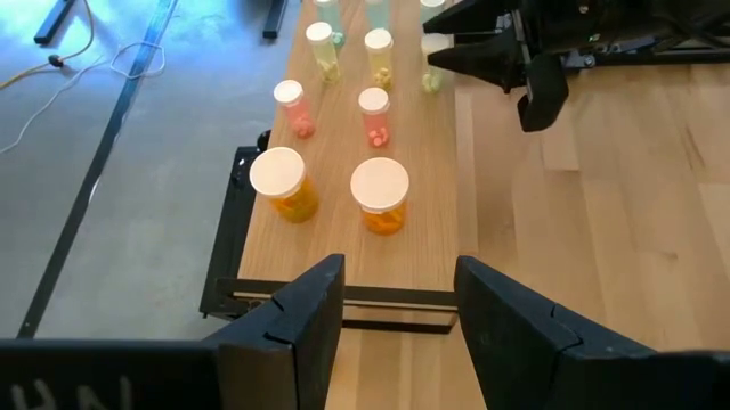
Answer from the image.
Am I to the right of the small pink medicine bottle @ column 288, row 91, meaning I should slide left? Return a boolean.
true
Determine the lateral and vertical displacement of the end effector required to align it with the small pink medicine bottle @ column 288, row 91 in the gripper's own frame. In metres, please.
left: 0.088 m, up: 0.040 m
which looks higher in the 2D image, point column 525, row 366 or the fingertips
the fingertips
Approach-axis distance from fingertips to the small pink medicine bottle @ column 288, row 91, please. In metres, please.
0.278 m
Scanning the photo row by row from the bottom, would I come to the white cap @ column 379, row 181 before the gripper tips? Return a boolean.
false
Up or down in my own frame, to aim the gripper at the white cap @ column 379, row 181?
down
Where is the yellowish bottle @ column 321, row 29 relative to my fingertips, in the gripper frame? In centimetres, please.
left: 6.0 cm, up: 10.1 cm, forward: 32.4 cm
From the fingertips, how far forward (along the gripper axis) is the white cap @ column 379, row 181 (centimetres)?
19.2 cm
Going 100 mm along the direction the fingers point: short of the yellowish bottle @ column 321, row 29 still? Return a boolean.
true
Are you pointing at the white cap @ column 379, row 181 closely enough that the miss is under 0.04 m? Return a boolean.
true
